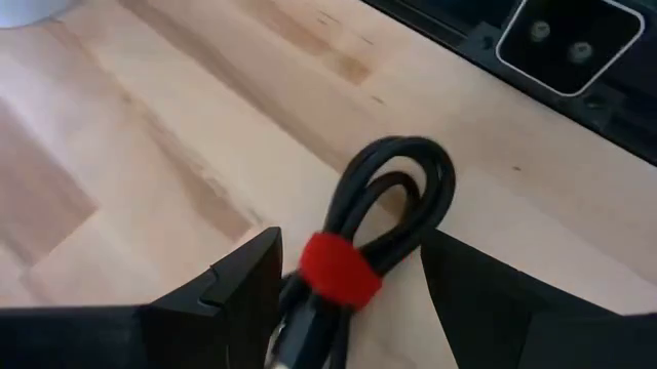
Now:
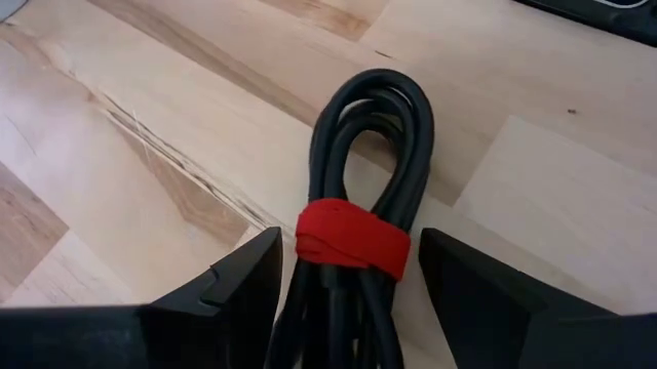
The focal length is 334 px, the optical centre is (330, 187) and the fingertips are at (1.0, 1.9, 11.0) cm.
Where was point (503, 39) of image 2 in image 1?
[476, 103]
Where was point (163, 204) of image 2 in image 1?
[181, 199]
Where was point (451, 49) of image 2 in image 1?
[433, 105]
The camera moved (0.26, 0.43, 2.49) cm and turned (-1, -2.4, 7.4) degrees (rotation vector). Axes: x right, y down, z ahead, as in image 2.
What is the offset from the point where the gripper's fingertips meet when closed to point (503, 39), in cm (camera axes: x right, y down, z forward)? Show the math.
Same point in image 1: (476, 103)
Lens distortion: small
With the camera's turn undone = (476, 103) rotated by (1, 2.4, -7.4) degrees = (481, 76)
Disparity in y = 76 - 39 = 37 px
Pixels from centre = 76 - 187 = -111 px
Depth = (focal length * move down - pixels from centre * move ahead) / disparity = (334 * 0.43 - (-111) * 2.49) / 37 = (143.62 - (-276.39)) / 37 = 420.01 / 37 = 11.4 cm
Right of the camera = (x - centre x) * depth / focal length = (503 - 330) * 11.4 / 334 = 5.9 cm
Down from the camera = (y - centre y) * depth / focal length = (39 - 187) * 11.4 / 334 = -5.1 cm
From the fingertips = (right, down, depth) - fingertips = (5.9, -5.1, 11.4) - (1.0, 1.9, 11.0) = (4.9, -7.0, 0.4) cm
Between the fingers? no
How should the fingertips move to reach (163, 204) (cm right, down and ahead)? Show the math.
Same point in image 1: (181, 199)
Lens distortion: small
With the camera's turn undone = (181, 199) rotated by (1, 2.4, -7.4) degrees = (200, 211)
Disparity in x = 200 - 163 = 37 px
Pixels from centre = 200 - 330 = -130 px
Depth = (focal length * move right - pixels from centre * move ahead) / disparity = (334 * 0.26 - (-130) * 2.49) / 37 = (86.84 - (-323.7)) / 37 = 410.54 / 37 = 11.1 cm
Right of the camera = (x - centre x) * depth / focal length = (163 - 330) * 11.1 / 334 = -5.5 cm
Down from the camera = (y - centre y) * depth / focal length = (204 - 187) * 11.1 / 334 = 0.6 cm
From the fingertips = (right, down, depth) - fingertips = (-5.5, 0.6, 11.1) - (1.0, 1.9, 11.0) = (-6.5, -1.3, 0.1) cm
Between the fingers? no
